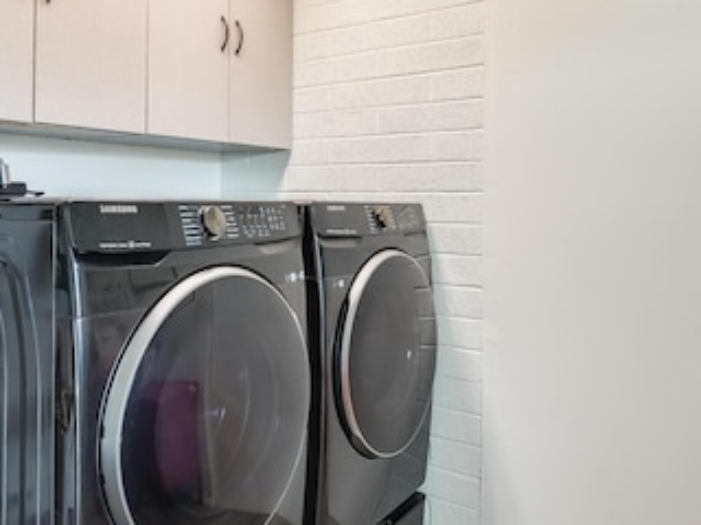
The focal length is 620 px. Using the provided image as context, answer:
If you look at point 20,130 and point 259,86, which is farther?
point 259,86

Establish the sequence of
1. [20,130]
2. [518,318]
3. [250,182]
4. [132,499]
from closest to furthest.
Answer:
[132,499] < [20,130] < [518,318] < [250,182]

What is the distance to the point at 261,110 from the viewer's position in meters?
2.38

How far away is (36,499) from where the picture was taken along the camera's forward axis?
1.12 meters

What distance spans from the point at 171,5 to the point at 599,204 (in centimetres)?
152

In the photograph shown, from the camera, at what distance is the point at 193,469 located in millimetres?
1270

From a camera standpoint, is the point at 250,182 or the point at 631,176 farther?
the point at 250,182

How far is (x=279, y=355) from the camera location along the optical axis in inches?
59.3

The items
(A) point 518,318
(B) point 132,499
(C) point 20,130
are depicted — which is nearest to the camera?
(B) point 132,499

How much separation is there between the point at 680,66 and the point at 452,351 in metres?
1.15

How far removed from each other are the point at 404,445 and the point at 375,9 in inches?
62.7

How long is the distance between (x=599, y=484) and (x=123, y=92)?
6.30 ft

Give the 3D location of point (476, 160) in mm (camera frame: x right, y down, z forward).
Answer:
(428, -365, 2216)

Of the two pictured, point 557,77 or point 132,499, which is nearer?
point 132,499

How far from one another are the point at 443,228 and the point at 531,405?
0.66 metres

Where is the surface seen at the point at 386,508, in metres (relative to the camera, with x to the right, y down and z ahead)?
(0.10, 0.79, 2.10)

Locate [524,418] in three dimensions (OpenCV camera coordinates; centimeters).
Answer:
(56, 51, 220)

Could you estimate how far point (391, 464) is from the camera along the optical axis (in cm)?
206

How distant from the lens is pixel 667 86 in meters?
1.92

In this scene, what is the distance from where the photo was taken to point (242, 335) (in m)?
1.38

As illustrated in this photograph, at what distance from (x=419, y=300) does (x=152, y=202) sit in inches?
45.7

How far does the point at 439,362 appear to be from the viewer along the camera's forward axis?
91.6 inches

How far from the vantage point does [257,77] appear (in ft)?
7.70
